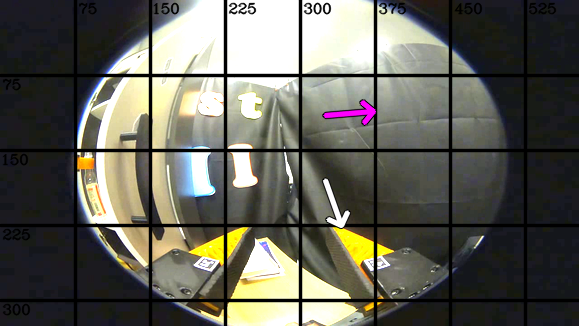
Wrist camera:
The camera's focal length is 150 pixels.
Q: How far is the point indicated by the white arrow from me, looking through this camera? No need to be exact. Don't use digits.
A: Twenty-six inches.
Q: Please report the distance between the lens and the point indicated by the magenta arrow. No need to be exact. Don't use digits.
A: Twenty-one inches.
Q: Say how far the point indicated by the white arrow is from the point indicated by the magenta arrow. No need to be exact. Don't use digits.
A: Twenty-five inches.
